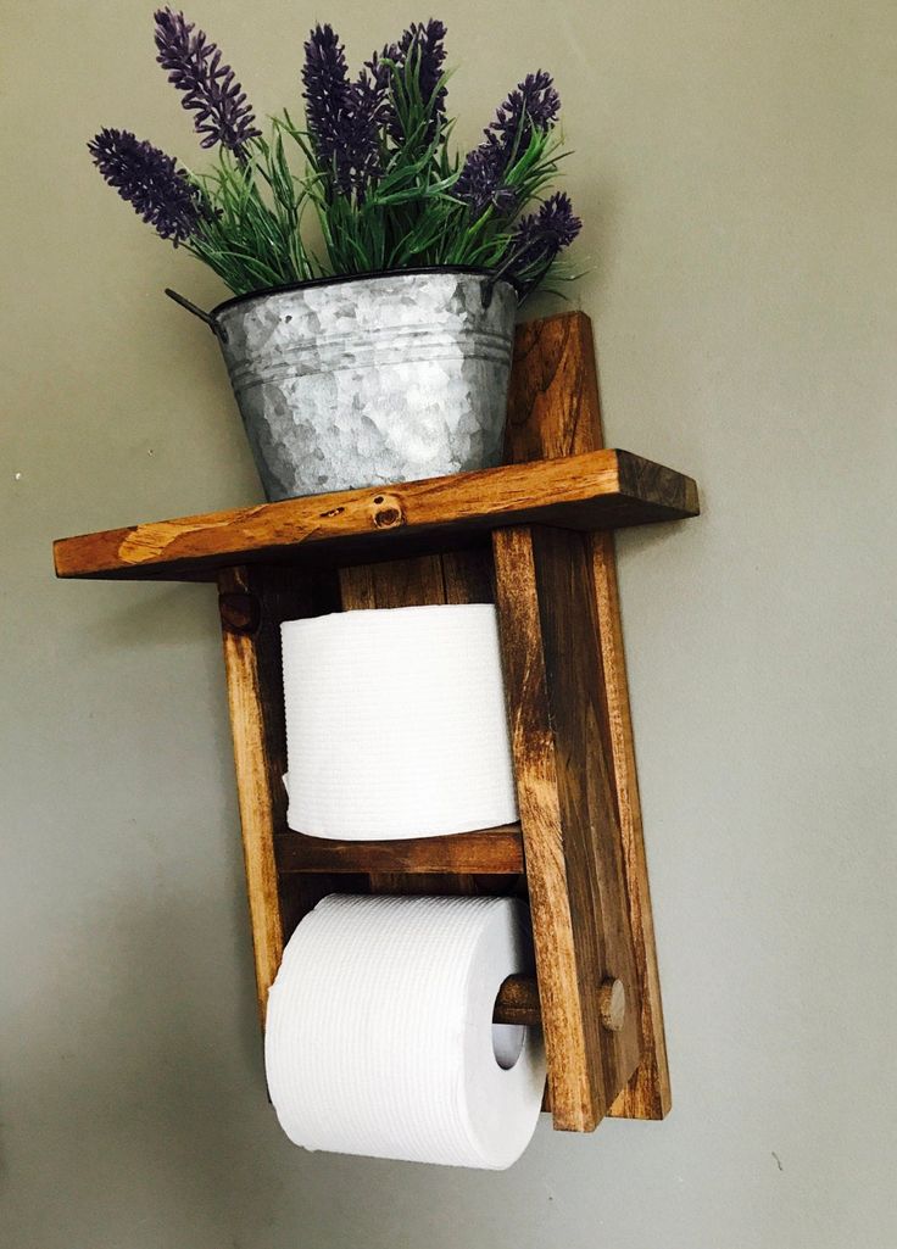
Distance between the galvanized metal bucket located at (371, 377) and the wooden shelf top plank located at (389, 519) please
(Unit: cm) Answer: 6.5cm
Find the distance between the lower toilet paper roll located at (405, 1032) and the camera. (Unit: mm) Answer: 804mm
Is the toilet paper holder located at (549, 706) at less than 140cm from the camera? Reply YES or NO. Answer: YES
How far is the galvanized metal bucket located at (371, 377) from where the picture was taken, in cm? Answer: 78.5cm
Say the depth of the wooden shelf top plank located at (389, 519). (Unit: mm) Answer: 775mm
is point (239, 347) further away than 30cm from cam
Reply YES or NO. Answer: YES
